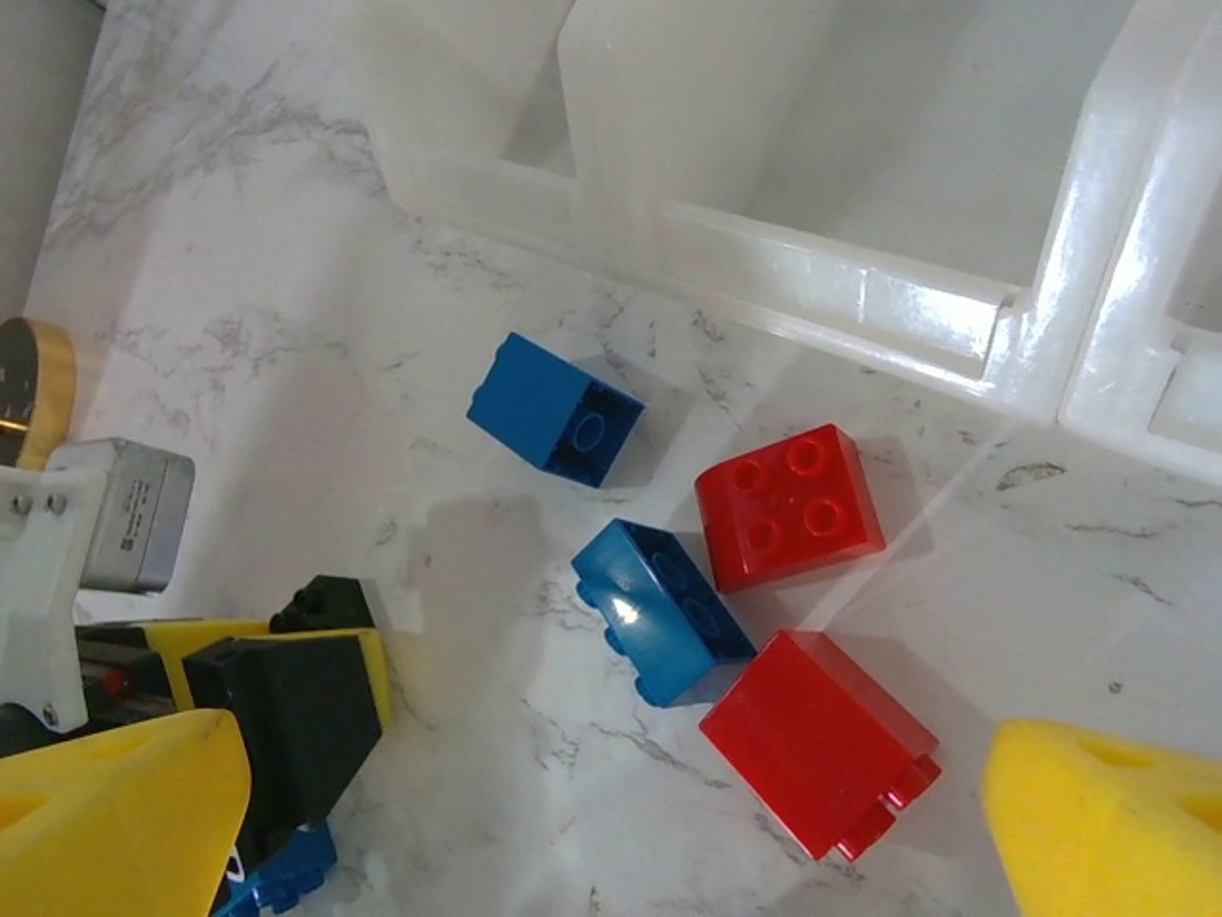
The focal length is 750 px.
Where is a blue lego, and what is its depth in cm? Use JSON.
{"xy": [566, 421], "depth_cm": 22.0}
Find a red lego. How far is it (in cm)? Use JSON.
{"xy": [825, 746], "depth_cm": 16.2}
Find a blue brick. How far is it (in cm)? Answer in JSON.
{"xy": [298, 868], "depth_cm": 26.5}
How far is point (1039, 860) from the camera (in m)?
0.083
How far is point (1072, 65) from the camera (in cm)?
19.0
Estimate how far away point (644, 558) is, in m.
0.197
